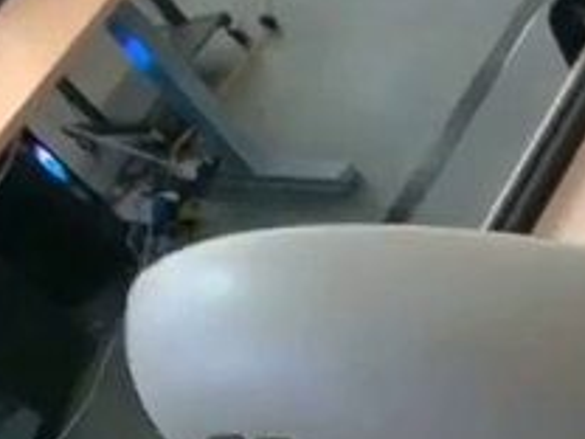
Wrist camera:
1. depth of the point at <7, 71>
1.99 metres
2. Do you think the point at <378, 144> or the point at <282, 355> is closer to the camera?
the point at <282, 355>
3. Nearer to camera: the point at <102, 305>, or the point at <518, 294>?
the point at <518, 294>
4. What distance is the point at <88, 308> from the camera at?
2.64 metres
